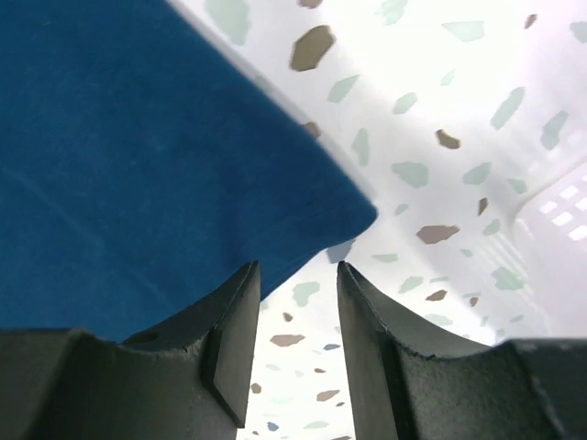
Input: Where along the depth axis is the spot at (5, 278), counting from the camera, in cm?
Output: Looking through the camera, the spot at (5, 278) is about 20.4 centimetres away.
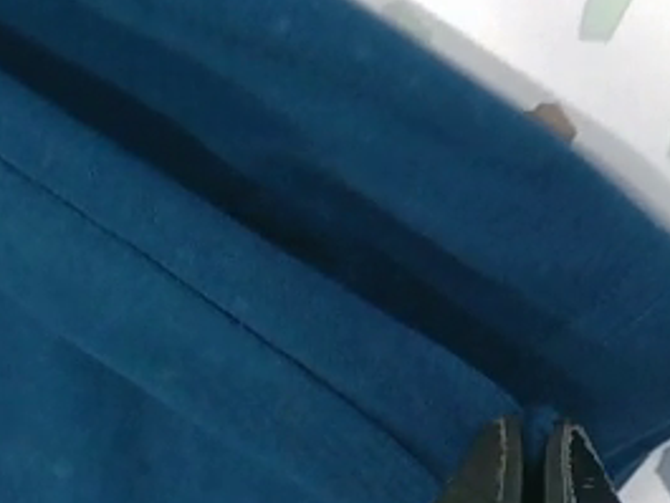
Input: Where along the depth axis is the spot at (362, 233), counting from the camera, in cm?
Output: Looking through the camera, the spot at (362, 233) is about 17.8 centimetres away.
